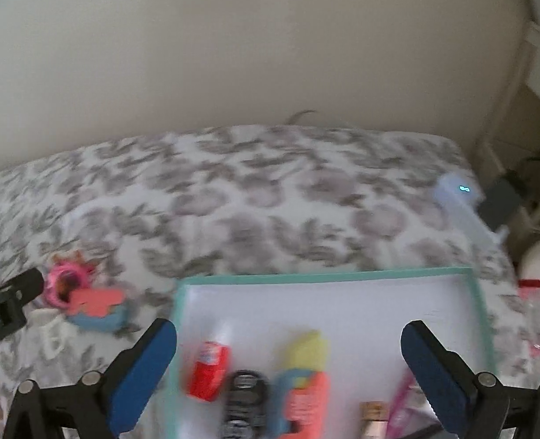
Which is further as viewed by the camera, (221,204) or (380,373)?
(221,204)

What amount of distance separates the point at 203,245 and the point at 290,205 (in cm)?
10.7

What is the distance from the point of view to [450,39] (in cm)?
28.2

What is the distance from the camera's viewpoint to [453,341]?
0.671 ft

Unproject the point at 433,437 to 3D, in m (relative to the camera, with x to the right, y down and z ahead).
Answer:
(0.128, 0.171, 0.133)

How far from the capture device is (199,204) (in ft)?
1.056

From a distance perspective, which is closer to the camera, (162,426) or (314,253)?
(162,426)

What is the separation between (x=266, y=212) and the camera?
309mm

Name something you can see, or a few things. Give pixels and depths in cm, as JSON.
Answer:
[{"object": "black toy car", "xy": [244, 411], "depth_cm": 16.5}, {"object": "yellow-and-coral eraser block", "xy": [304, 389], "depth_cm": 17.8}, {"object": "teal-rimmed tray", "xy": [326, 278], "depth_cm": 23.4}, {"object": "floral bed", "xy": [264, 213], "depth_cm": 30.9}, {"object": "red bottle", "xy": [209, 372], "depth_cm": 19.2}]

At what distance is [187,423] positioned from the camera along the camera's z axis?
0.586 feet

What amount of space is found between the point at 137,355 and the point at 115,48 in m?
0.460

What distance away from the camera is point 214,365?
19.6cm

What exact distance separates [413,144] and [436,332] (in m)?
0.291

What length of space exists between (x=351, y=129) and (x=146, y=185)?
31.6 centimetres

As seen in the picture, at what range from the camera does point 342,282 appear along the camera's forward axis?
240mm

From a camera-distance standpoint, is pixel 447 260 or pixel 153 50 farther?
pixel 153 50

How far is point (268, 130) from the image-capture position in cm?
40.2

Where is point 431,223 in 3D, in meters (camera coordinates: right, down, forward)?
(0.198, 0.002, 0.291)
